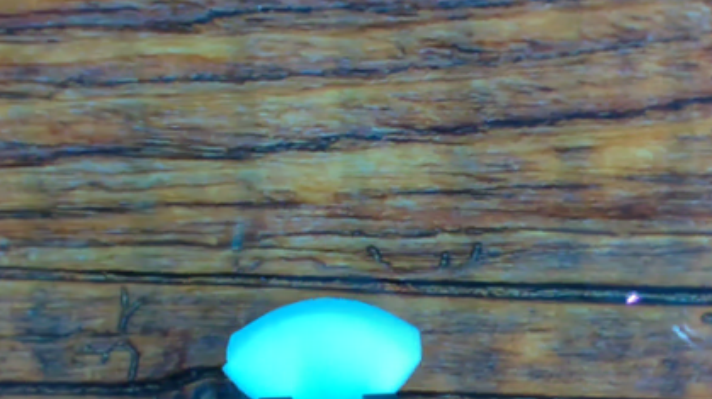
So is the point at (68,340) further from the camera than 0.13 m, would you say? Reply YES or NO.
YES
